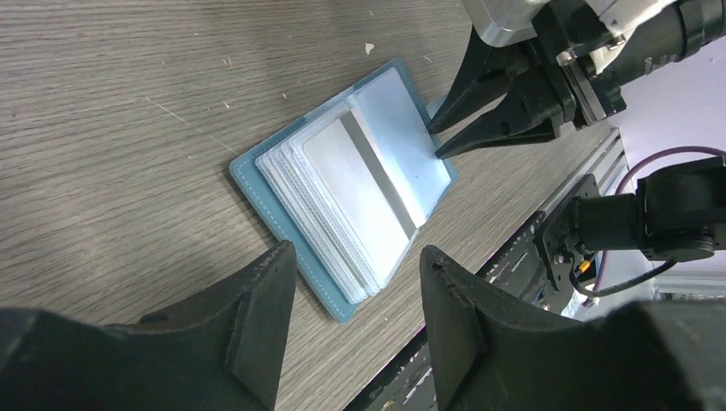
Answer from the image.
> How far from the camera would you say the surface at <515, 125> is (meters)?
About 0.186 m.
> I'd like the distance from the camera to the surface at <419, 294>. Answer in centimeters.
About 25.6 cm.
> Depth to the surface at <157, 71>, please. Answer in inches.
About 6.4 in.
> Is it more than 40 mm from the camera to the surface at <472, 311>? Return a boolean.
True
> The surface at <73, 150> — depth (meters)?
About 0.139 m.
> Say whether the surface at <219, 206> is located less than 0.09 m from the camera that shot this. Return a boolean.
False
